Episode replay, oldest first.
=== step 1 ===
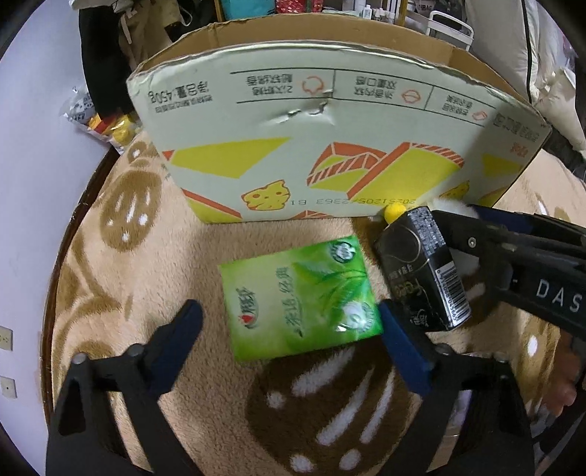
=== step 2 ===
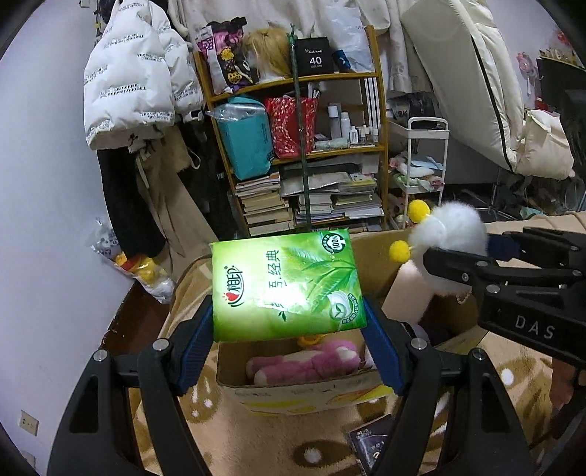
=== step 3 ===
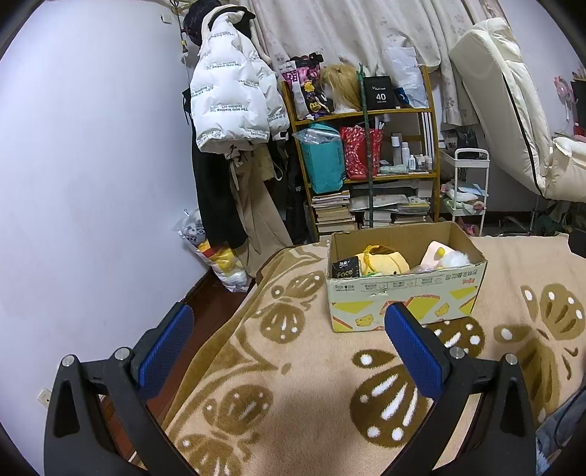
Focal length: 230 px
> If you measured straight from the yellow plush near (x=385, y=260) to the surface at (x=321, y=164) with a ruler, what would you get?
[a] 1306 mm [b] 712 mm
[b] 712 mm
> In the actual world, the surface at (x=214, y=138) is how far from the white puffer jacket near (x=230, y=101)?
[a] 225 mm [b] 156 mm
[b] 156 mm
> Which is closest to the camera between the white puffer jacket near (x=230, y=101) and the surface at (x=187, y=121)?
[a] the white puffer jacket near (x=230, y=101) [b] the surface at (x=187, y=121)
[a] the white puffer jacket near (x=230, y=101)
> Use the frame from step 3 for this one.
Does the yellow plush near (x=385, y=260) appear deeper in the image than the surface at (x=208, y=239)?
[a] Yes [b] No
[b] No
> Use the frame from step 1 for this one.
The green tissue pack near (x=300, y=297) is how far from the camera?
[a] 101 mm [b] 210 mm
[a] 101 mm
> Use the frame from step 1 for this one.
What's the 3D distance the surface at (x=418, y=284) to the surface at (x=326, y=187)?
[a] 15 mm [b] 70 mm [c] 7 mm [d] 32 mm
[b] 70 mm
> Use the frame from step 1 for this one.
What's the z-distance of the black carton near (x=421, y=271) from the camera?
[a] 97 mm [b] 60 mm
[a] 97 mm
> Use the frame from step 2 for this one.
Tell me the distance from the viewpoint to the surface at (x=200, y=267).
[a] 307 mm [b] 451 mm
[b] 451 mm
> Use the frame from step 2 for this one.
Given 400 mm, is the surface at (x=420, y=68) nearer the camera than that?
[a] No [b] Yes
[a] No
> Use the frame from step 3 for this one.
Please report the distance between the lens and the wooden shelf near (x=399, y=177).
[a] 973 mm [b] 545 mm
[a] 973 mm
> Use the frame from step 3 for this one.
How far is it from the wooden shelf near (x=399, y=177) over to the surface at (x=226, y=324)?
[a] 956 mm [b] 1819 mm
[a] 956 mm
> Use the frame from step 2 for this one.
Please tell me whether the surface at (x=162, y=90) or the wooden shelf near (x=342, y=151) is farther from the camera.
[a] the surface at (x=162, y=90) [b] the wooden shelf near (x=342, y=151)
[b] the wooden shelf near (x=342, y=151)
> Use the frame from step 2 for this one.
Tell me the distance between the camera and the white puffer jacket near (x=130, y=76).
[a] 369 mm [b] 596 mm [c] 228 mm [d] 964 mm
[a] 369 mm
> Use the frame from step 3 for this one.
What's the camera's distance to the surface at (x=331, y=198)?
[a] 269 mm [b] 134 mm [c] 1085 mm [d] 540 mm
[c] 1085 mm
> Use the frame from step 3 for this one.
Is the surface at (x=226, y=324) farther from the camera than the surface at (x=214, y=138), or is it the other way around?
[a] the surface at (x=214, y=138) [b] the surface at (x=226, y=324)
[a] the surface at (x=214, y=138)
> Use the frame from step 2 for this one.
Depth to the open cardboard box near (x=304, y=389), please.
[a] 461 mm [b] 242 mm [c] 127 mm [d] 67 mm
[c] 127 mm
